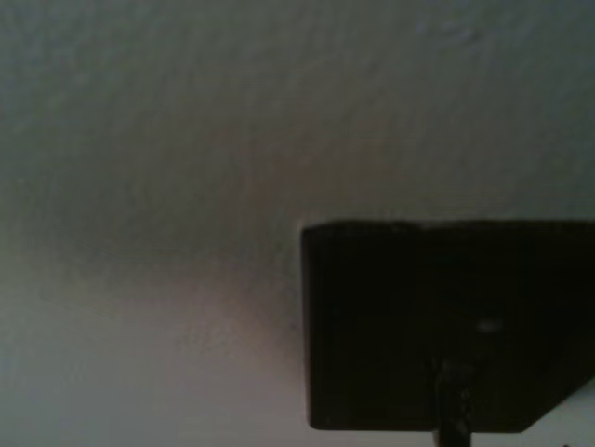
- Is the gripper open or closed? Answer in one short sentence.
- It can't be told from this photo whether the gripper is open or closed.
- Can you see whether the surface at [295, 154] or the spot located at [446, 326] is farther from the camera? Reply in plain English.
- As for the surface at [295, 154] and the spot located at [446, 326], the farther away is the spot located at [446, 326].
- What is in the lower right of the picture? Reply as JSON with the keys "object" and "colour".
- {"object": "flat, angular piece, exact identity unclear", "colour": "black"}
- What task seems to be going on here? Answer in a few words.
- Unclear; no task is evident.
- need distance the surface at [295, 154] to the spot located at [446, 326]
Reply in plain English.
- The 3D distance between the surface at [295, 154] and the spot located at [446, 326] comes to 5.4 centimetres.
